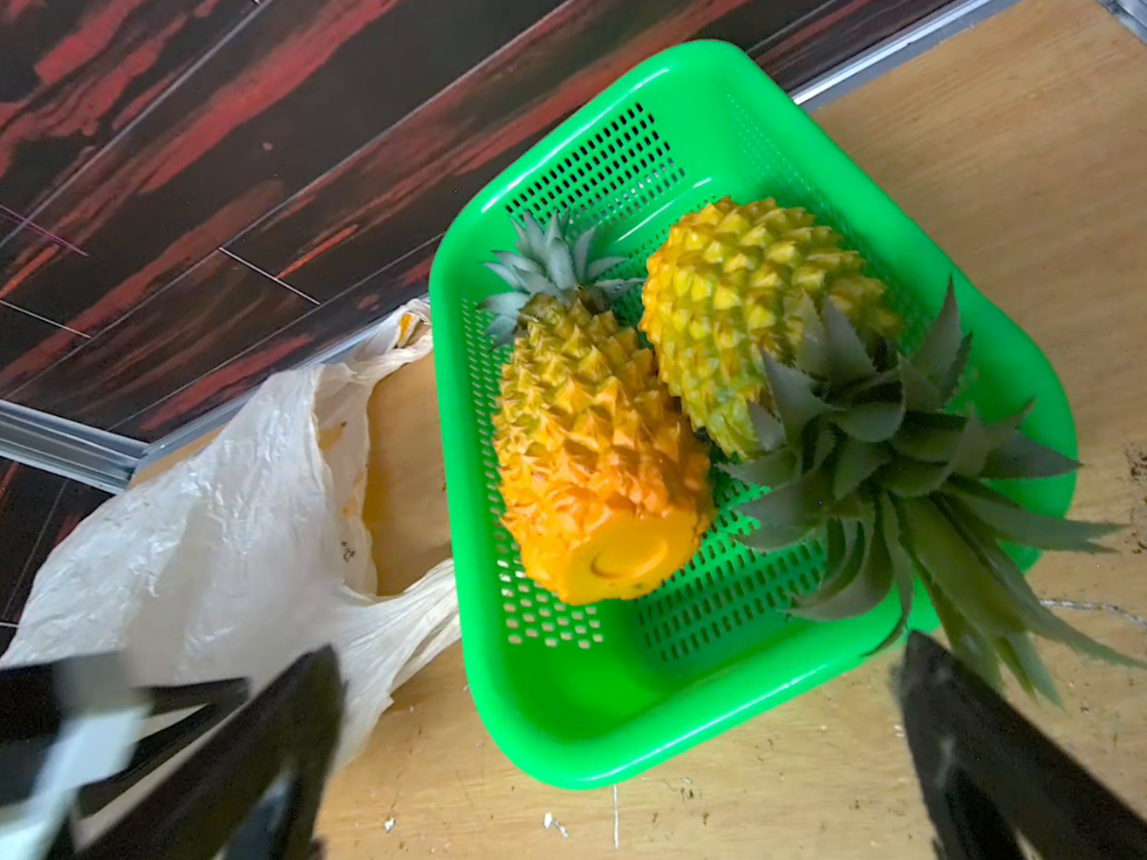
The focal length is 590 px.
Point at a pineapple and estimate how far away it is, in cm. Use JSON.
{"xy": [604, 460], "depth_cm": 26.7}
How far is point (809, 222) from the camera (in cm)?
27.3
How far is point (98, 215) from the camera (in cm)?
52.0
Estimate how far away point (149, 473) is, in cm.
79.5
